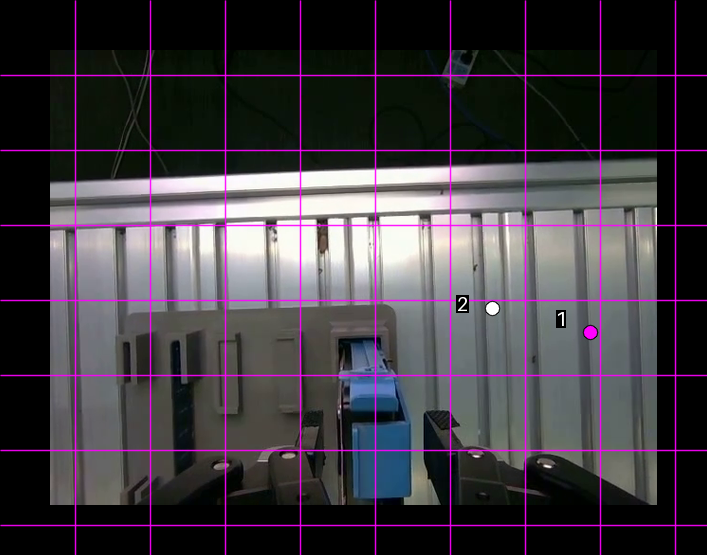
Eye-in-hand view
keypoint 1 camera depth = 28.8 cm.
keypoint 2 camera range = 29.1 cm.
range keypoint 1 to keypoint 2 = 7.8 cm.
